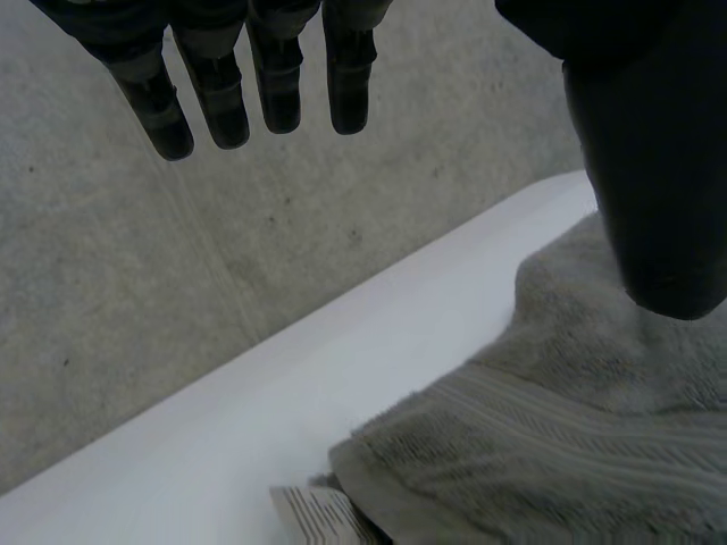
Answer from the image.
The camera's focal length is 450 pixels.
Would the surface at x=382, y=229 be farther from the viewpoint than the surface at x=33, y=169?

yes

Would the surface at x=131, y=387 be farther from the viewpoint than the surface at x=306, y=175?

no

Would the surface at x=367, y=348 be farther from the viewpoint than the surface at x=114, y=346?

no

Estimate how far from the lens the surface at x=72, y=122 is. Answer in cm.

~52.7 centimeters

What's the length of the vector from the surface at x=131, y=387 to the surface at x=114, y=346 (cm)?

~5.6 centimeters

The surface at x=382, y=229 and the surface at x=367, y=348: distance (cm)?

~33.6 centimeters

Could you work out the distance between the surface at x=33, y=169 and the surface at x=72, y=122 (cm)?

~7.2 centimeters

